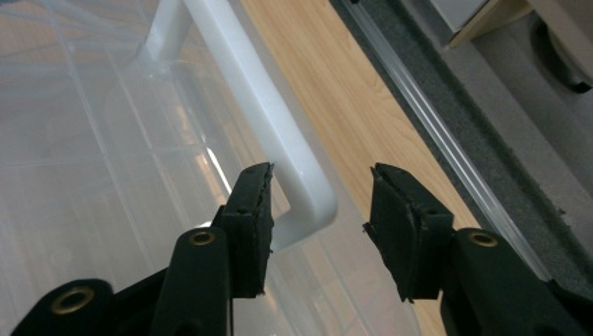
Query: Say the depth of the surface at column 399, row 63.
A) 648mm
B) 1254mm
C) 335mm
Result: B)
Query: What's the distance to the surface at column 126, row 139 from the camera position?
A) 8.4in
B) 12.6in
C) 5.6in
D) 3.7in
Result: B)
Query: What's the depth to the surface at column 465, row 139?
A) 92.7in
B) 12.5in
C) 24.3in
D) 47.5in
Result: D)
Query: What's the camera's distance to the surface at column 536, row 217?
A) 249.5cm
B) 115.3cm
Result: B)
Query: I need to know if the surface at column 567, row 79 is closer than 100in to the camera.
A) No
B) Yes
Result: B)
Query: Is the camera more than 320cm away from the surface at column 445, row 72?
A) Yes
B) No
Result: B)
